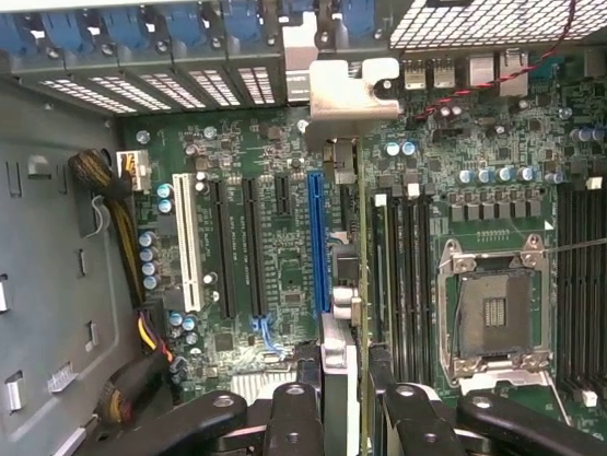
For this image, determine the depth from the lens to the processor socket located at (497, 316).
285 mm

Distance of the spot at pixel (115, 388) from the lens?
218 mm

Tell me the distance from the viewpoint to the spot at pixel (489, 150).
275 mm

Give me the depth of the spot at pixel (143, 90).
205 mm

